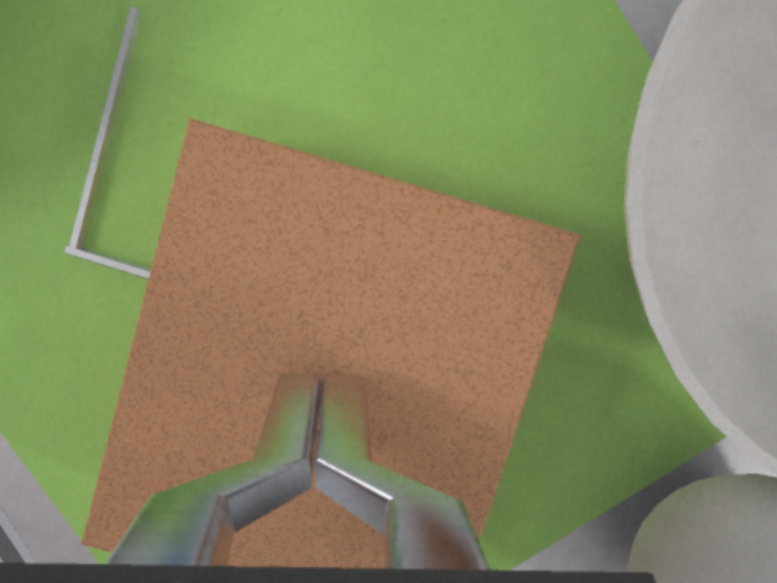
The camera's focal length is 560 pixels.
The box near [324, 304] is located 2 cm from the end effector's fingertips.
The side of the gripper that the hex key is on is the left.
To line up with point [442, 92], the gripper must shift right.
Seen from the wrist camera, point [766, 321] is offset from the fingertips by 13 cm right.
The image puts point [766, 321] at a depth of 16 cm.
